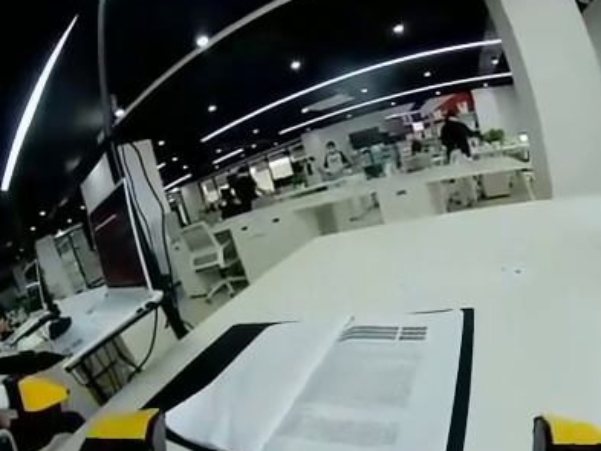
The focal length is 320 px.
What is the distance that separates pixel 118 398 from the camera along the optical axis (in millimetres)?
492

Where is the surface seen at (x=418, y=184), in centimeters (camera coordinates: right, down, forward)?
(88.0, -33.4, 233.1)

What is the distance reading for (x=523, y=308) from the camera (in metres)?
0.369

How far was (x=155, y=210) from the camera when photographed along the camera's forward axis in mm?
4384

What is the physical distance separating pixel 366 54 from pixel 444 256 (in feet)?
15.882

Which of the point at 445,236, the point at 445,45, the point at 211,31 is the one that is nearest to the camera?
the point at 445,236

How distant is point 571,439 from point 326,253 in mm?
980

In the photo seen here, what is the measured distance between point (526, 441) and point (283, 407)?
0.886 ft

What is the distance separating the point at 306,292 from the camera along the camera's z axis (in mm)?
731

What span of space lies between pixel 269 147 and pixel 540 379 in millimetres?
6147

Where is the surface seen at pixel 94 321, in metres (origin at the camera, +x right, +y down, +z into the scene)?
(-0.476, 0.191, 0.601)

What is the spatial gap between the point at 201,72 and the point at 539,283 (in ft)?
14.504

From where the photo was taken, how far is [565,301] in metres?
0.338

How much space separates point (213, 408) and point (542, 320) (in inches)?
18.34

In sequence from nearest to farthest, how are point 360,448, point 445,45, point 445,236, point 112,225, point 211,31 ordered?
point 360,448 < point 112,225 < point 445,236 < point 211,31 < point 445,45

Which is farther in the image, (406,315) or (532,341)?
(406,315)

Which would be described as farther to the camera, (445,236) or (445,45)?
(445,45)

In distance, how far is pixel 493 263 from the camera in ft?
1.797

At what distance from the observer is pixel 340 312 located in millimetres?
563

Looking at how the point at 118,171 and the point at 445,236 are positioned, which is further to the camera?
the point at 445,236

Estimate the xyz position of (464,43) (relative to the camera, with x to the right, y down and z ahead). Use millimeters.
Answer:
(2422, -3051, 4094)

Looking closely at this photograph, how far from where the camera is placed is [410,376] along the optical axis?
0.319 meters

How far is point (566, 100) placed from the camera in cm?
183.0
